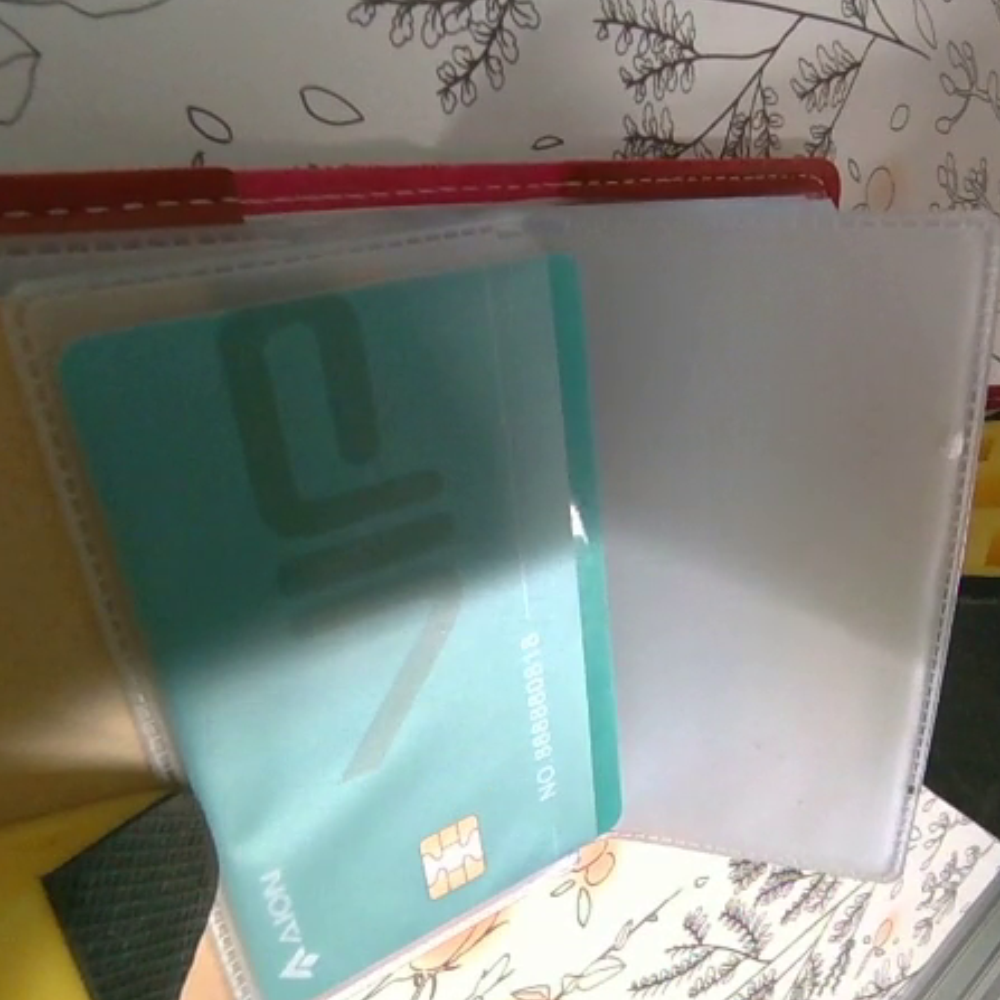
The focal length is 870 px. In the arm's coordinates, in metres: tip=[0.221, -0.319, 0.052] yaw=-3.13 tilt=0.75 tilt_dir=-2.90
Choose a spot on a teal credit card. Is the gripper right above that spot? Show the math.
Teal credit card: at (343, 482)
Where the gripper would land: (509, 748)
Gap right in the picture ~ -0.018 m
Gap up in the picture ~ 0.038 m
Picture right, in the arm's axes = (cos(yaw), sin(yaw)) = (cos(-3.13), sin(-3.13)) = (-1.000, -0.012)
Picture up, in the arm's axes = (-sin(yaw), cos(yaw)) = (0.012, -1.000)
Move = gap right * picture right + gap up * picture up = -0.018 * (-1.000, -0.012) + 0.038 * (0.012, -1.000) = (0.018, -0.038) m
Goal = tip + move = (0.221, -0.319) + (0.018, -0.038) = (0.239, -0.357) m
Distance to move = sqrt(0.018**2 + (-0.038)**2) = 0.042 m
Lined up (within 0.02 m)? 0.042 >= 0.02, so no
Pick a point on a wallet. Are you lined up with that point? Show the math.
Wallet: at (473, 517)
Where the gripper would land: (509, 748)
Gap right in the picture ~ -0.005 m
Gap up in the picture ~ 0.032 m
Picture right, in the arm's axes = (cos(yaw), sin(yaw)) = (cos(-3.13), sin(-3.13)) = (-1.000, -0.012)
Picture up, in the arm's axes = (-sin(yaw), cos(yaw)) = (0.012, -1.000)
Move = gap right * picture right + gap up * picture up = -0.005 * (-1.000, -0.012) + 0.032 * (0.012, -1.000) = (0.005, -0.032) m
Goal = tip + move = (0.221, -0.319) + (0.005, -0.032) = (0.226, -0.351) m
Distance to move = sqrt(0.005**2 + (-0.032)**2) = 0.032 m
Lined up (within 0.02 m)? 0.032 >= 0.02, so no
